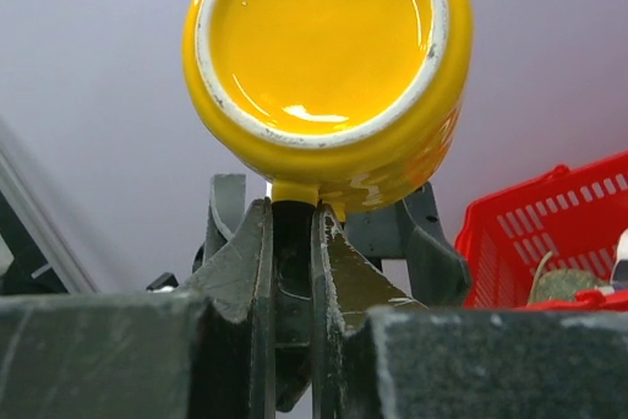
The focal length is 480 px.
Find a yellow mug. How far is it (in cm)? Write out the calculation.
Location: (329, 23)
Edge pixels: (186, 19), (463, 88)
Size in the image = sqrt((463 - 186)^2 + (88 - 19)^2) = 285 px
Real size: about 7.4 cm
Depth = focal length * real size / size in the image = 480 * 7.4 / 285 = 12.5 cm
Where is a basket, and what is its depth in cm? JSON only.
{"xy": [574, 213], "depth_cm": 70.9}
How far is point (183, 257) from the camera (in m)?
0.800
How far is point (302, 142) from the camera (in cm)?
11.7
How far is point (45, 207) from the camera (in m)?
0.795
